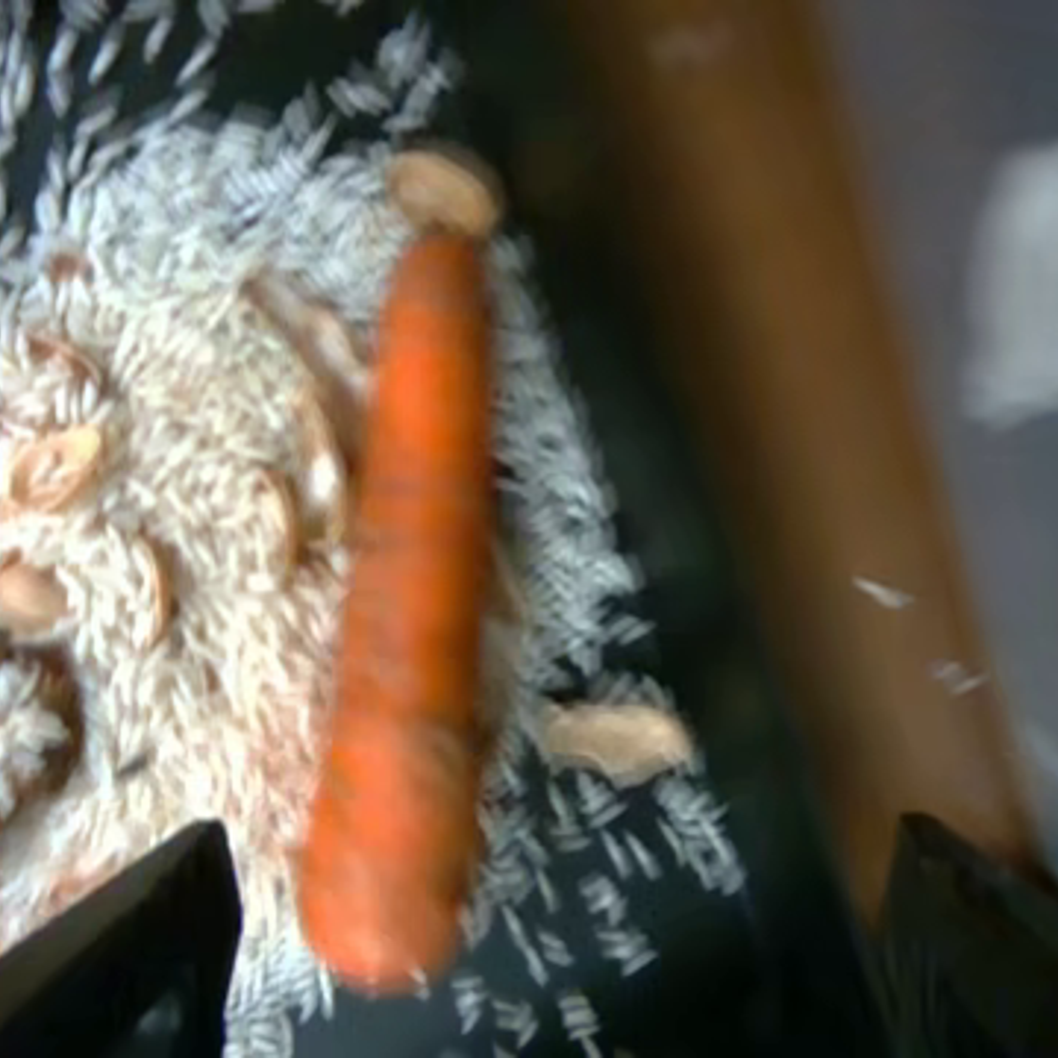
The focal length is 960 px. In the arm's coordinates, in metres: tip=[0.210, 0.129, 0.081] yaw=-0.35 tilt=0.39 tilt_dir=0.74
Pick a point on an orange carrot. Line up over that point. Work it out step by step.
Orange carrot: at (395, 841)
Where the gripper would land: (487, 686)
Offset right in the image ~ -0.016 m
Offset up in the image ~ -0.023 m
Image right, in the arm's axes = (cos(yaw), sin(yaw)) = (cos(-0.35), sin(-0.35)) = (0.939, -0.343)
Image up, in the arm's axes = (-sin(yaw), cos(yaw)) = (0.343, 0.939)
Move = offset right * image right + offset up * image up = -0.016 * (0.939, -0.343) + (-0.023) * (0.343, 0.939) = (-0.023, -0.016) m
Target = tip + move = (0.210, 0.129) + (-0.023, -0.016) = (0.187, 0.113) m
Length of the move = sqrt((-0.023)**2 + (-0.016)**2) = 0.028 m
Lined up before moving (within 0.02 m)? 0.028 >= 0.02, so no
